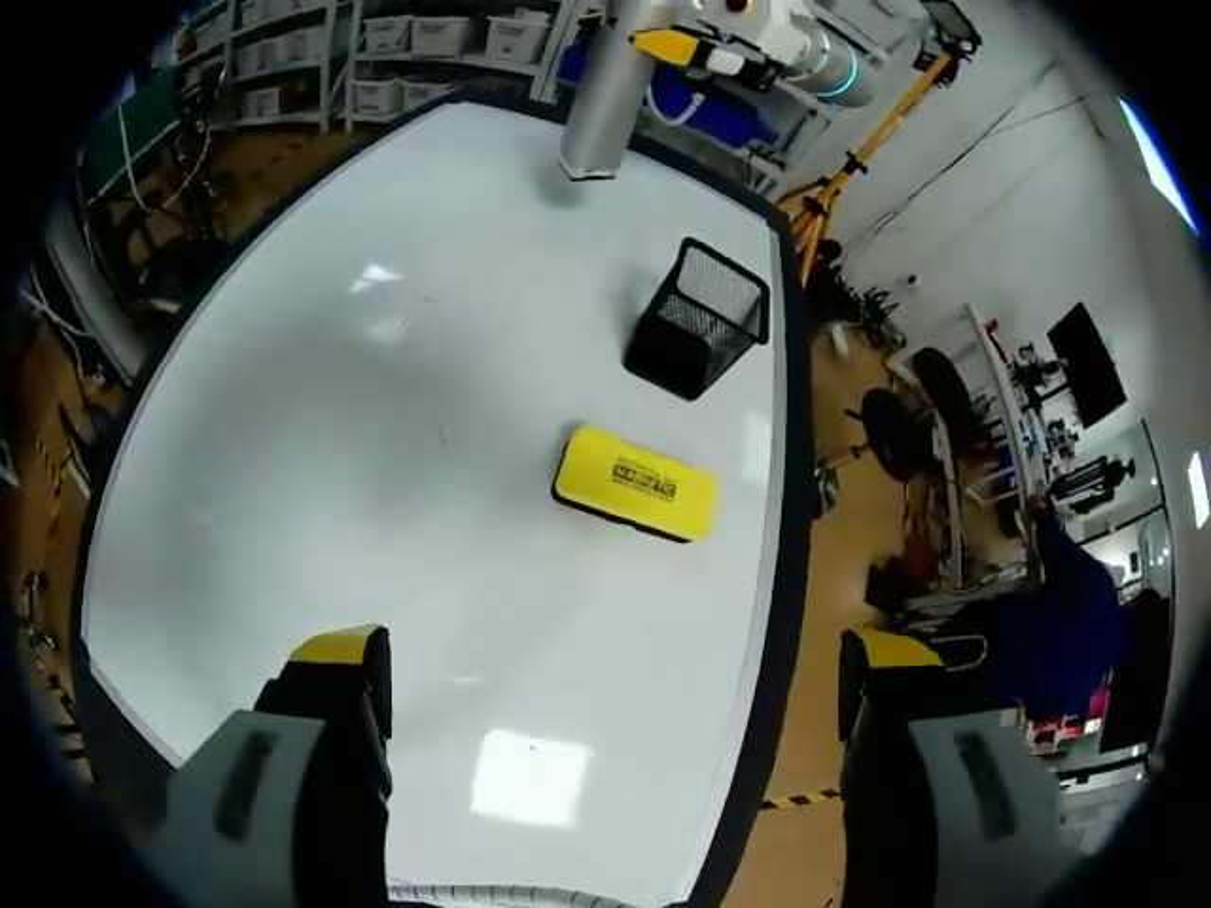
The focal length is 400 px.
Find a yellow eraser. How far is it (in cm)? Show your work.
Location: (612, 477)
Edges: (563, 459), (715, 513)
Apparent size = sqrt((715 - 563)**2 + (513 - 459)**2) = 161 px
Physical size ~ 11.2 cm
Depth = focal length * physical size / apparent size = 400 * 11.2 / 161 = 27.8 cm
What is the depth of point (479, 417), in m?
0.268
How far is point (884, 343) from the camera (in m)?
2.182
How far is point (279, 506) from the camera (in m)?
0.196
